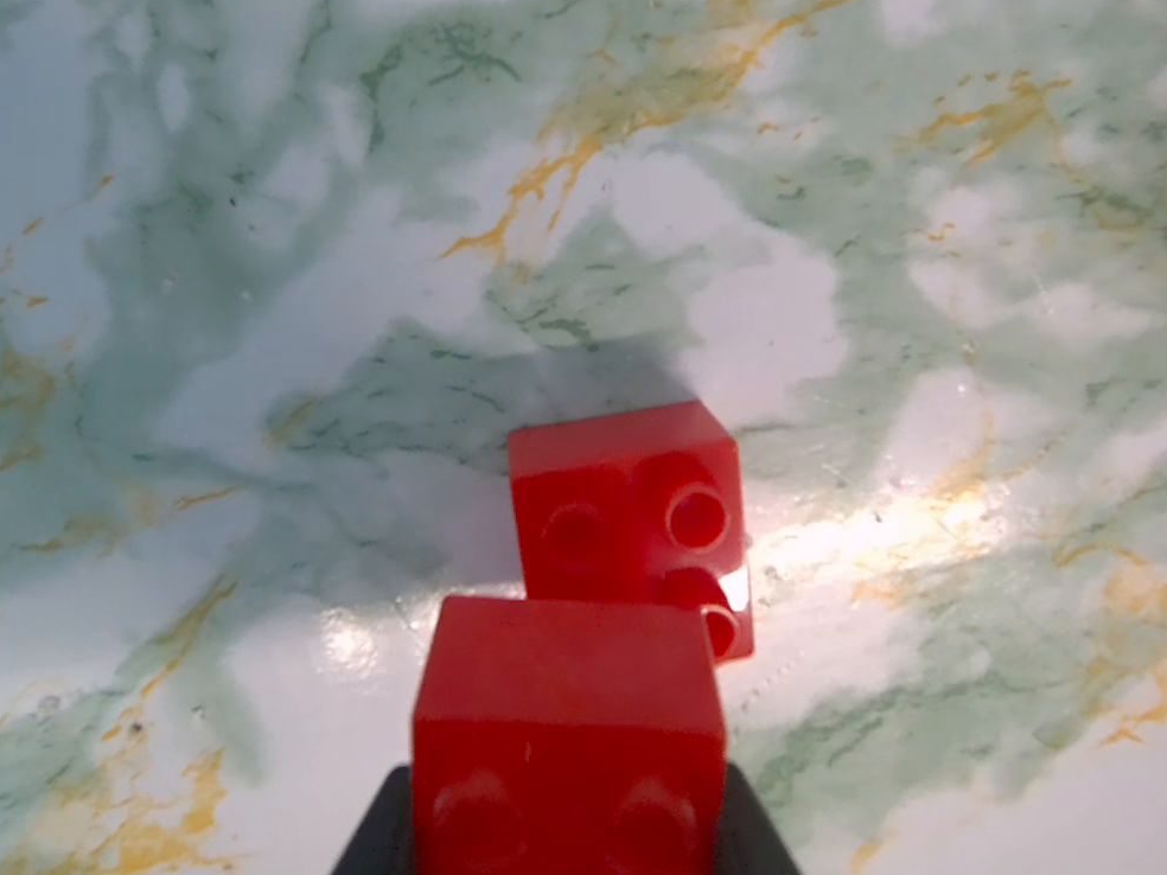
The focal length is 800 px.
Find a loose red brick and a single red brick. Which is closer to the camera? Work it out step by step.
Loose red brick: pixel (620, 498), depth ≈ 11.1 cm
Single red brick: pixel (561, 709), depth ≈ 8.4 cm
Depths: 8.4 < 11.1
Closer to the camera: single red brick
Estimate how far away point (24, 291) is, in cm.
11.6
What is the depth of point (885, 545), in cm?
13.5
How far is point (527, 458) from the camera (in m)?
0.12
